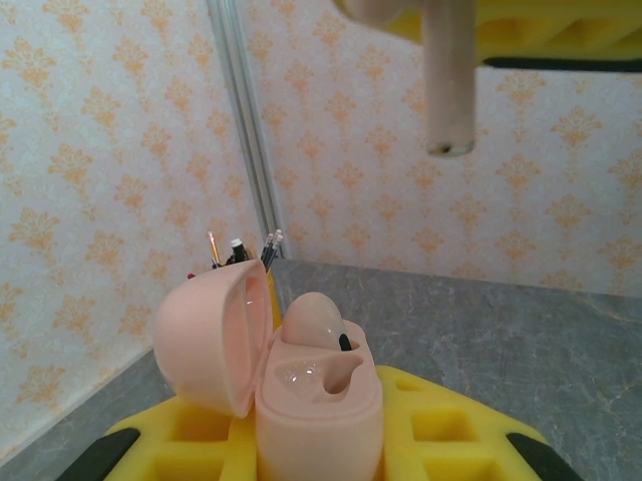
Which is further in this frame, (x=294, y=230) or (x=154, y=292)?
(x=294, y=230)

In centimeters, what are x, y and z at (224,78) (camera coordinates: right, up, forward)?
(-17.3, 30.7, 73.9)

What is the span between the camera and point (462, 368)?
45.8 cm

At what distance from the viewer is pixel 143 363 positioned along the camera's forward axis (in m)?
0.57

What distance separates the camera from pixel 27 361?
0.48 meters

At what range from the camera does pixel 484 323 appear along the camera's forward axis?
524 mm

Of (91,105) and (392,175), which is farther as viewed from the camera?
(392,175)

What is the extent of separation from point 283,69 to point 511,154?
0.41m

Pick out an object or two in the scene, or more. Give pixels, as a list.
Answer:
- pale pink charging case [321, 401]

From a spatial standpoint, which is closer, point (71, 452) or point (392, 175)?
point (71, 452)

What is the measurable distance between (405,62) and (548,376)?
46.7 cm

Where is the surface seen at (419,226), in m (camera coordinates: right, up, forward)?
(0.184, 0.026, 0.702)

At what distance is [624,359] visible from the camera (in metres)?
0.43

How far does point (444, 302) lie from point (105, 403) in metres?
0.48

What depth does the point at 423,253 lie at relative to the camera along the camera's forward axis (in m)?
0.72

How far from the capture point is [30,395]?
19.30 inches

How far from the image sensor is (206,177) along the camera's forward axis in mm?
719

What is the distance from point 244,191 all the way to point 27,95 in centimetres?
39.9
